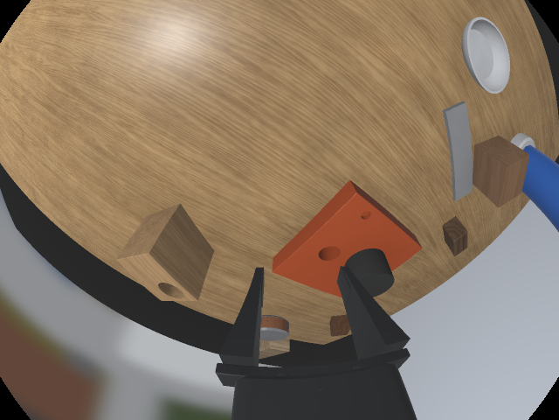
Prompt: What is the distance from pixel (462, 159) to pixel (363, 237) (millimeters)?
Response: 153

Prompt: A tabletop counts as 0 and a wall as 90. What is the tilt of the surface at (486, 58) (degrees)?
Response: 0

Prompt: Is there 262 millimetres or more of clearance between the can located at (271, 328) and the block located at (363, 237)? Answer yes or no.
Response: No

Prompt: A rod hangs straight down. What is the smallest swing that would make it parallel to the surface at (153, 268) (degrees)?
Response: 90

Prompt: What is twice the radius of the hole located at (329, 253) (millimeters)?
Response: 25

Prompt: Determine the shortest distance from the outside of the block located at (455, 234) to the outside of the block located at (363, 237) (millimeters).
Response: 47

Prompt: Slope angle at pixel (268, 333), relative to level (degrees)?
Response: 1

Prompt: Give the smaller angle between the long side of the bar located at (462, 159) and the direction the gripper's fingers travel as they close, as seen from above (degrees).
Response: 56

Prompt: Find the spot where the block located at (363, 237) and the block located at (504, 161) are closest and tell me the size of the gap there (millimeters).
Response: 112

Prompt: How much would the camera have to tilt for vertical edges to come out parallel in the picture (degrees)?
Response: 53

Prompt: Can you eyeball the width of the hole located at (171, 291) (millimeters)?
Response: 33

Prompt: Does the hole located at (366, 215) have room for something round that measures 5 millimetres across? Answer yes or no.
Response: Yes

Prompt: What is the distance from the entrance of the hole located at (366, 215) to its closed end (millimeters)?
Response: 5

